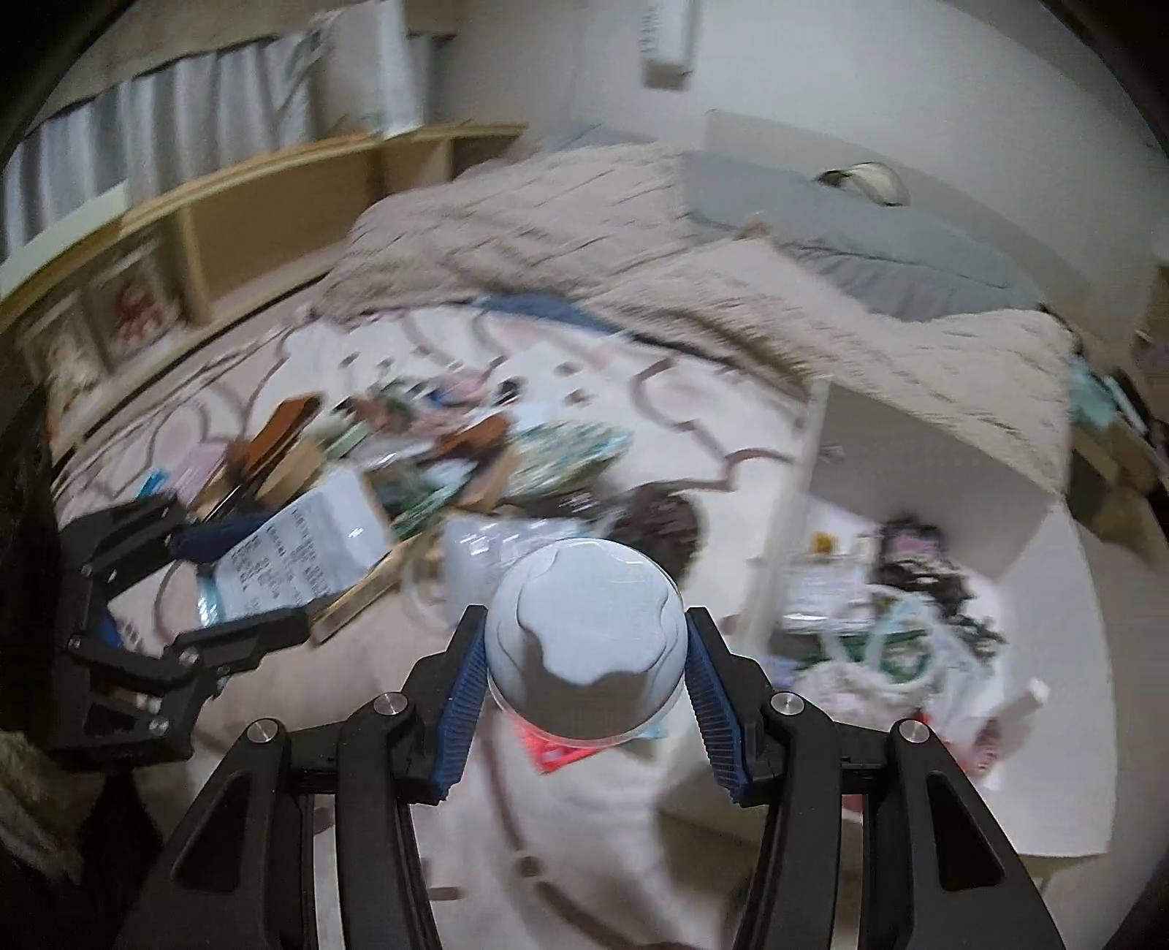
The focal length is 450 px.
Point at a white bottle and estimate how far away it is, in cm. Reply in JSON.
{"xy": [586, 644], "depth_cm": 8.6}
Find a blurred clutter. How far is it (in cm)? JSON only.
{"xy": [467, 451], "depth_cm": 33.8}
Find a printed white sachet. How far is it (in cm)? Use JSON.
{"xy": [299, 549], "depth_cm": 15.1}
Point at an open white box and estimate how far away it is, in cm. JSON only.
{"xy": [913, 468], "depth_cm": 28.4}
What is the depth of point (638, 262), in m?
0.608
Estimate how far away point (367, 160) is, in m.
0.838
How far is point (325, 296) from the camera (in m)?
0.541
